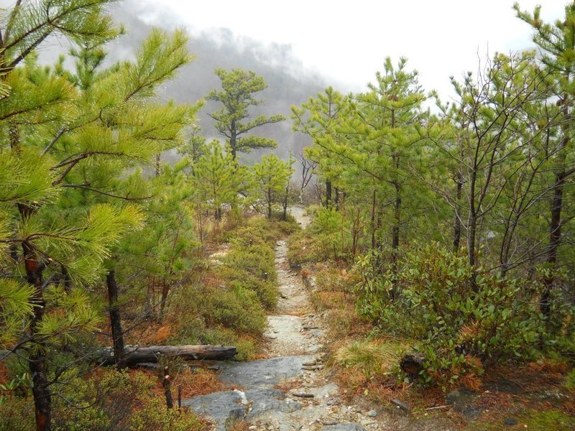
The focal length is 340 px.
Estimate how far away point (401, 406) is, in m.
4.04
